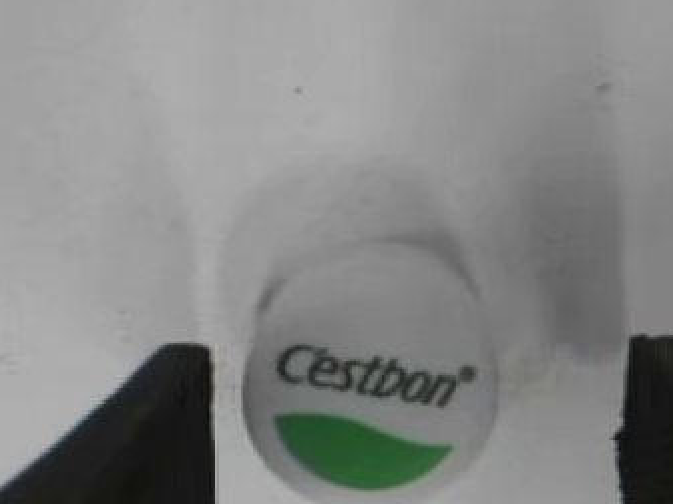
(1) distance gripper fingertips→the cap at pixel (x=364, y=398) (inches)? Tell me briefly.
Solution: Estimated at 0.6 inches.
